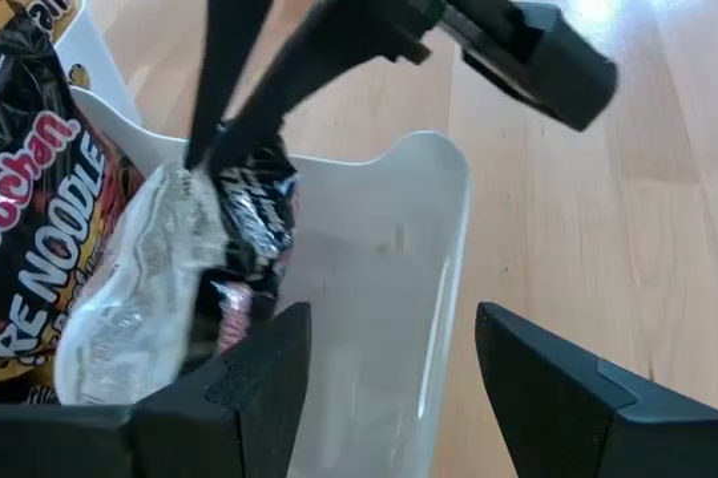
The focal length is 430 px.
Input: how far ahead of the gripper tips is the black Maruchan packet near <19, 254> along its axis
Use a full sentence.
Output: Projected onto the approach axis, the distance from the fingertips to the black Maruchan packet near <19, 254> comes to 4.2 centimeters.
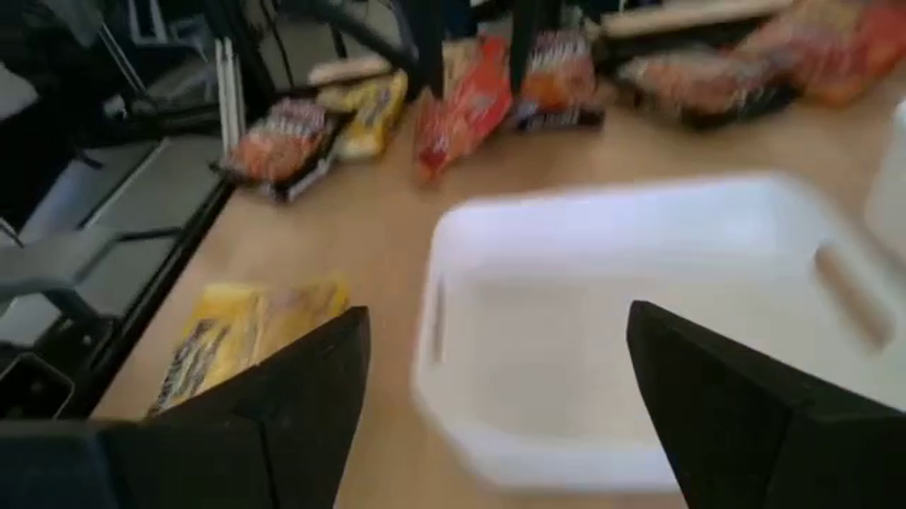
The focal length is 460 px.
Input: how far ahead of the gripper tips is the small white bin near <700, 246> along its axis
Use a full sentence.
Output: Projected onto the approach axis, the distance from the fingertips to the small white bin near <700, 246> comes to 16.7 centimeters.
